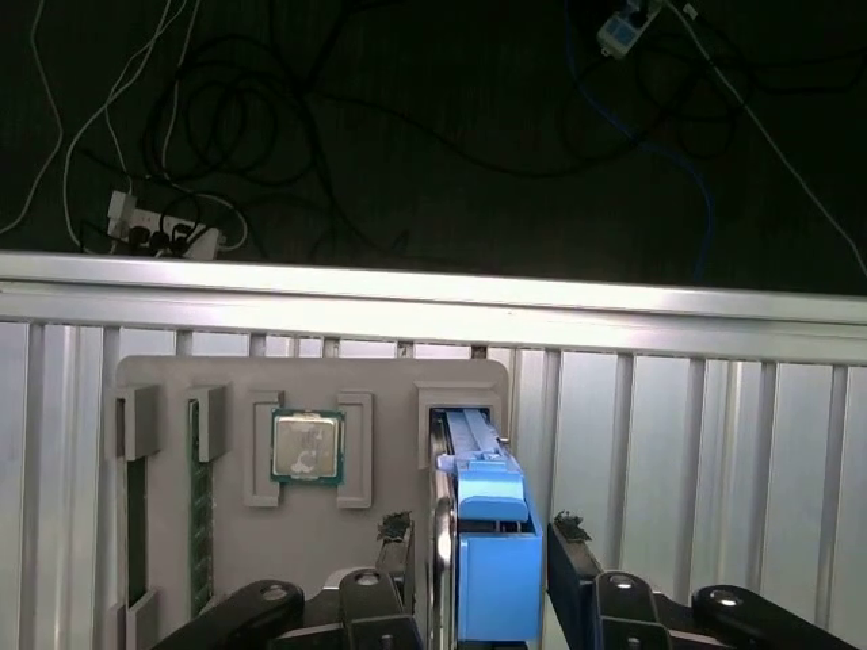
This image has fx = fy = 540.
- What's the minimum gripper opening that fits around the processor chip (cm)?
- 3.6 cm
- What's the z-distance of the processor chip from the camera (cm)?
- 26.8 cm
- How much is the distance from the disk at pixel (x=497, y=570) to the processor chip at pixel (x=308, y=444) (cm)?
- 15.8 cm
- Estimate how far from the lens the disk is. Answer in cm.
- 13.1 cm
